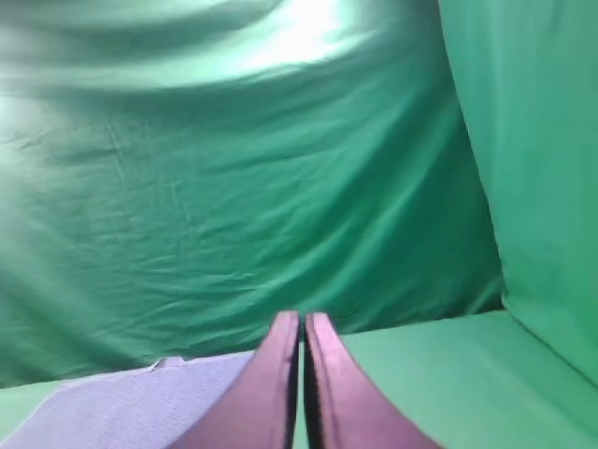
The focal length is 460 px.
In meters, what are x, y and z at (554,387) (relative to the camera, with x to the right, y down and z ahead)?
(0.287, 0.194, 0.520)

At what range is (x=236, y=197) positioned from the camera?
0.778 meters

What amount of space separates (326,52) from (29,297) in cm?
69.2

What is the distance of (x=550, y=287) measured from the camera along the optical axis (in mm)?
581

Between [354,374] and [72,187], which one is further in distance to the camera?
[72,187]

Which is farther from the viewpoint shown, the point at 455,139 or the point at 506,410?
the point at 455,139

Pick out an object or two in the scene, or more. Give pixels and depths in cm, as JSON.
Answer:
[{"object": "green side curtain", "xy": [533, 158], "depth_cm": 53.4}, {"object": "towel", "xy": [140, 401], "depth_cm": 70.5}]

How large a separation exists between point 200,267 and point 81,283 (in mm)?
227

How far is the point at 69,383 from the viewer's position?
830 mm

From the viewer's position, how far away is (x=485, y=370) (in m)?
0.581

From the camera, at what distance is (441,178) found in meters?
0.723

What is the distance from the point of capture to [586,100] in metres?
0.409

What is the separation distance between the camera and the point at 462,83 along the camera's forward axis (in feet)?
2.195

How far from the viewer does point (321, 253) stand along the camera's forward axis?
769mm

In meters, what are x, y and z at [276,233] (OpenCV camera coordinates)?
(-0.037, 0.033, 0.780)

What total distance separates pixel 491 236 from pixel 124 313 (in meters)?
0.647

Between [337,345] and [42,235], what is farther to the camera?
[42,235]

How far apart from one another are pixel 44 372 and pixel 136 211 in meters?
0.375
